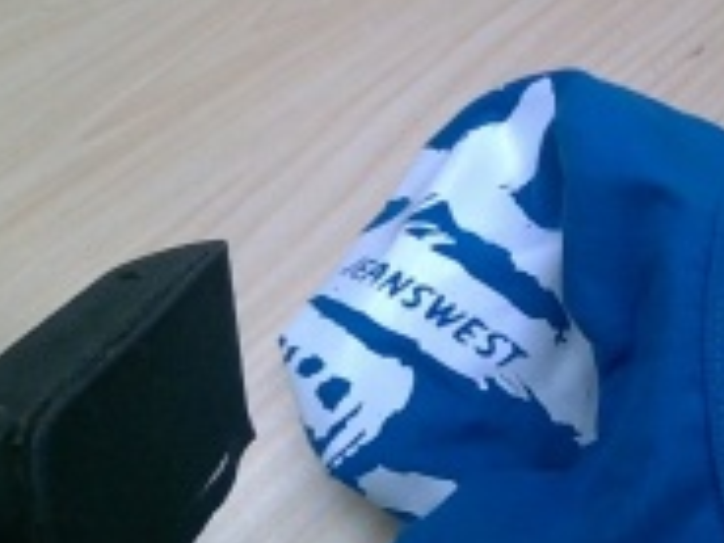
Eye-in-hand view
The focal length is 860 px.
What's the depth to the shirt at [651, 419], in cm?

14.8 cm

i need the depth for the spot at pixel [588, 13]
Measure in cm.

30.7 cm

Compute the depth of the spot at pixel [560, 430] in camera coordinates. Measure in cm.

20.2 cm

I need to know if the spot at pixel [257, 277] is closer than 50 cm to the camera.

Yep

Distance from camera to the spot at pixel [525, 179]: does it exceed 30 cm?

Nope

